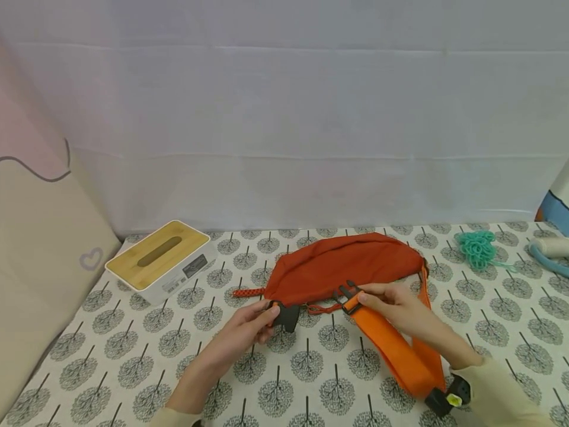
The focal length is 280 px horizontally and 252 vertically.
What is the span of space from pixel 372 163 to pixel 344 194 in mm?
95

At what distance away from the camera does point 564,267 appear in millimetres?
492

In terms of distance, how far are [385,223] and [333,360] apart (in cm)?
34.2

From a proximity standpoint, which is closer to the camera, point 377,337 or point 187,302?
point 377,337

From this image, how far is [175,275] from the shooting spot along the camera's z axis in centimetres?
55.4

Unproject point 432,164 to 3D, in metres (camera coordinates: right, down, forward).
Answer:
(0.295, -0.108, 0.533)

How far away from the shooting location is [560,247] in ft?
1.598

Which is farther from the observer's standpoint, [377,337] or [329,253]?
[329,253]

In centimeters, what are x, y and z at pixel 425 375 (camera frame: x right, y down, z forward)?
(17.9, 22.7, 33.9)

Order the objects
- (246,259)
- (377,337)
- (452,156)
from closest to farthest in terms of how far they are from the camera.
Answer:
1. (377,337)
2. (452,156)
3. (246,259)

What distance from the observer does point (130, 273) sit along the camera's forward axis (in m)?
0.542

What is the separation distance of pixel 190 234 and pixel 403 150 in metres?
0.457

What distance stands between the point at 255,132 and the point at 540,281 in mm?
617

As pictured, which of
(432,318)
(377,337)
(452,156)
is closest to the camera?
(432,318)

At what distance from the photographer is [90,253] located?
616 millimetres

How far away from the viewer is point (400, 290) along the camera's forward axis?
0.372 m

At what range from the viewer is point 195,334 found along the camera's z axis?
0.502m

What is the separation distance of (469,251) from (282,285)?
372 mm

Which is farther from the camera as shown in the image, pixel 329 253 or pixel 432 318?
pixel 329 253

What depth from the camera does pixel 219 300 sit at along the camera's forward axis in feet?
1.799

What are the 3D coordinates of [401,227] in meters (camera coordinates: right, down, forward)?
(0.273, 0.035, 0.632)

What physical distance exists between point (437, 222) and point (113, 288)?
0.701 metres

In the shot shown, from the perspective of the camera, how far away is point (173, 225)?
625mm
